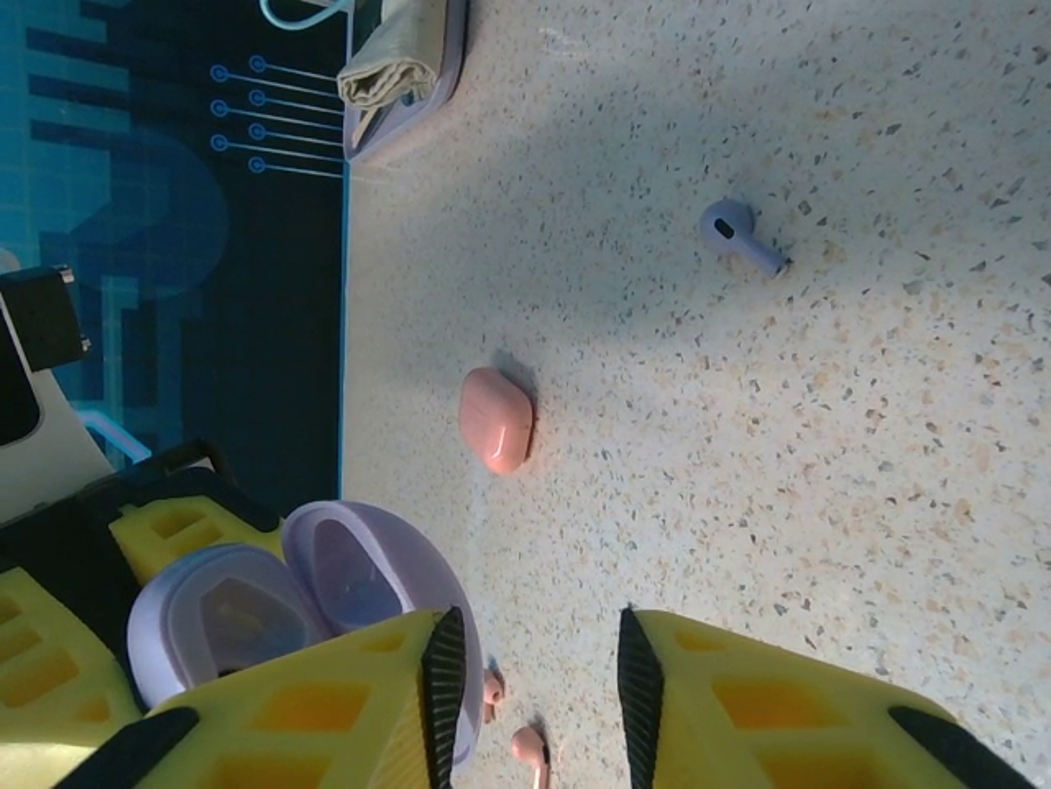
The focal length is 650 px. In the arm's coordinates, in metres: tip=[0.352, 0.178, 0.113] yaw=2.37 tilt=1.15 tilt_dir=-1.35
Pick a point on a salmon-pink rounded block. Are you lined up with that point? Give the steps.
Salmon-pink rounded block: pixel (495, 406)
Where the gripper would land if lowered vertically: (955, 566)
Gap right in the picture: about -0.203 m
Gap up in the picture: about 0.045 m
Picture right, in the arm's axes = (cos(yaw), sin(yaw)) = (cos(2.37), sin(2.37)) = (-0.717, 0.697)
Picture up, in the arm's axes = (-sin(yaw), cos(yaw)) = (-0.697, -0.717)
Move = gap right * picture right + gap up * picture up = -0.203 * (-0.717, 0.697) + 0.045 * (-0.697, -0.717) = (0.114, -0.174) m
Goal = tip + move = (0.352, 0.178) + (0.114, -0.174) = (0.466, 0.004) m
Length of the move = sqrt(0.114^2 + (-0.174)^2) = 0.208 m
Lined up (within 0.02 m)? 0.208 >= 0.02, so no
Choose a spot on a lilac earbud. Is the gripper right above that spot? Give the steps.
Lilac earbud: pixel (728, 222)
Where the gripper would land if lowered vertically: (955, 566)
Gap right in the picture: about -0.050 m
Gap up in the picture: about 0.091 m
Picture right, in the arm's axes = (cos(yaw), sin(yaw)) = (cos(2.37), sin(2.37)) = (-0.717, 0.697)
Picture up, in the arm's axes = (-sin(yaw), cos(yaw)) = (-0.697, -0.717)
Move = gap right * picture right + gap up * picture up = -0.050 * (-0.717, 0.697) + 0.091 * (-0.697, -0.717) = (-0.028, -0.100) m
Goal = tip + move = (0.352, 0.178) + (-0.028, -0.100) = (0.324, 0.078) m
Length of the move = sqrt((-0.028)^2 + (-0.100)^2) = 0.104 m
Lined up (within 0.02 m)? 0.104 >= 0.02, so no
